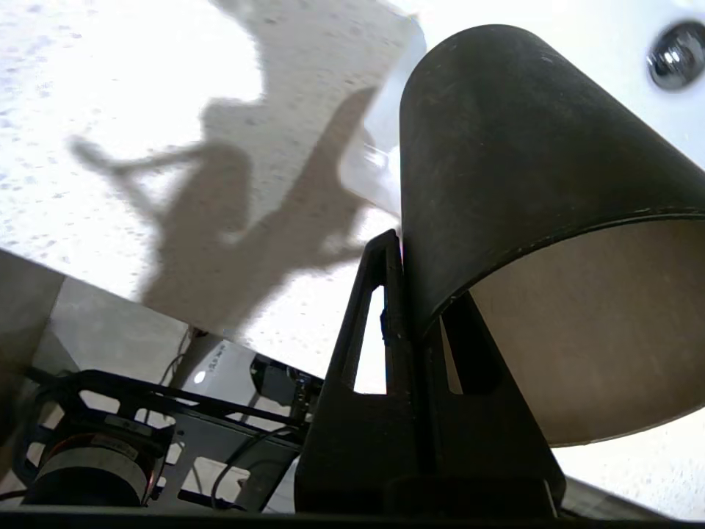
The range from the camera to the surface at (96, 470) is 0.386m.
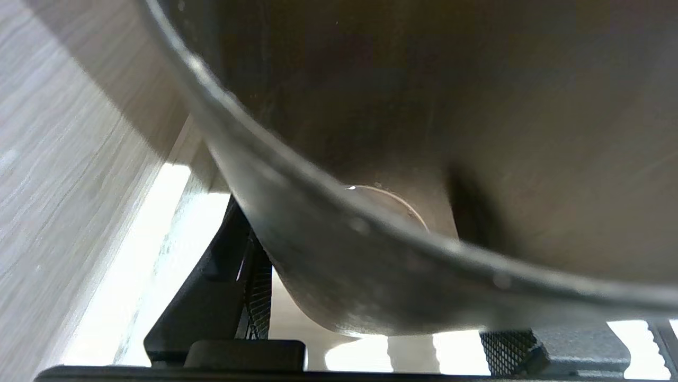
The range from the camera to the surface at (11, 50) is 0.110m.
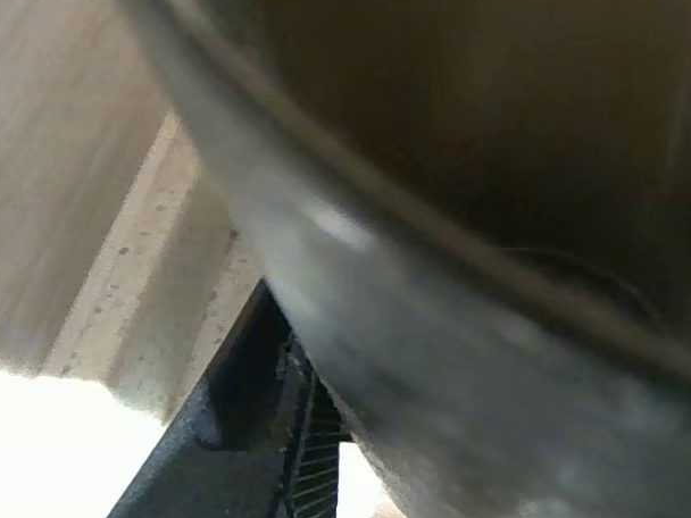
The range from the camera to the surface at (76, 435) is 0.190m.
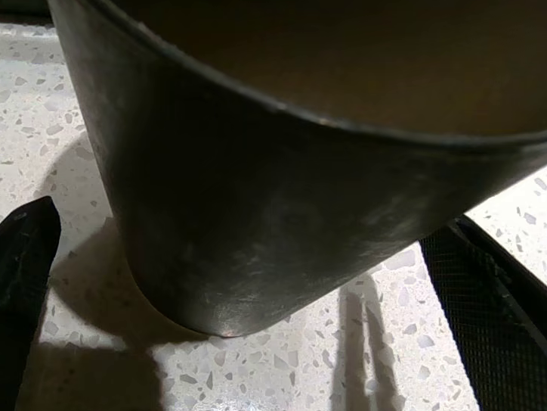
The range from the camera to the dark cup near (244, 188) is 0.052m.
